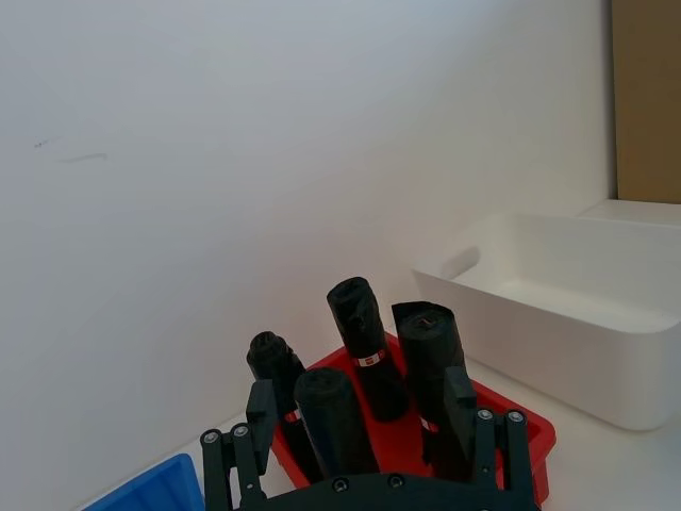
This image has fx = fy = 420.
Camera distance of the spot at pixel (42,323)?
~0.419 m.
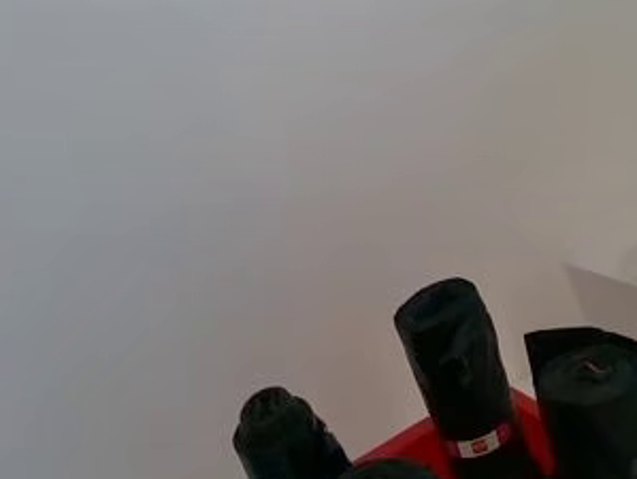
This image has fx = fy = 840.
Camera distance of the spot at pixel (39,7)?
~0.459 m.
